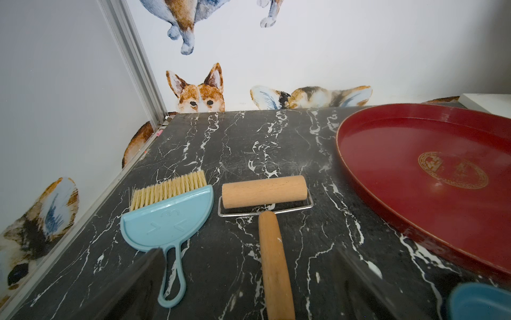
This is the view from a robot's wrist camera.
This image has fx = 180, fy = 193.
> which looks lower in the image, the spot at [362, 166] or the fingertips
The fingertips are lower in the image.
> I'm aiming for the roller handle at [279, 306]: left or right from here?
Compared with the jaws, the roller handle at [279, 306] is off to the right.
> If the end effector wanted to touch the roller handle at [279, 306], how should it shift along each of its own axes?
The hand-frame displacement from the fingertips to the roller handle at [279, 306] is 2.3 cm right, 7.5 cm down and 1.4 cm forward.
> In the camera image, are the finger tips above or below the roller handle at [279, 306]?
The finger tips appear above the roller handle at [279, 306] in the camera image.
